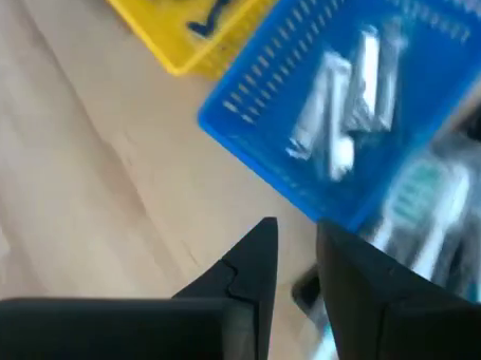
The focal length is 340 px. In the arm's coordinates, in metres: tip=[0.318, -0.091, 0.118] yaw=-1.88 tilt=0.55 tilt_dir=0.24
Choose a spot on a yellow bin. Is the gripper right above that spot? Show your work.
Yellow bin: pixel (156, 13)
Where the gripper would land: (344, 219)
Gap right in the image: about -0.144 m
Gap up in the image: about 0.164 m
Image right, in the arm's axes = (cos(yaw), sin(yaw)) = (cos(-1.88), sin(-1.88)) = (-0.304, -0.953)
Image up, in the arm's axes = (-sin(yaw), cos(yaw)) = (0.953, -0.304)
Move = gap right * image right + gap up * image up = -0.144 * (-0.304, -0.953) + 0.164 * (0.953, -0.304) = (0.200, 0.087) m
New position = tip + move = (0.318, -0.091) + (0.200, 0.087) = (0.518, -0.004) m
Length of the move = sqrt(0.200^2 + 0.087^2) = 0.218 m
Lined up (within 0.02 m)? 0.218 >= 0.02, so no
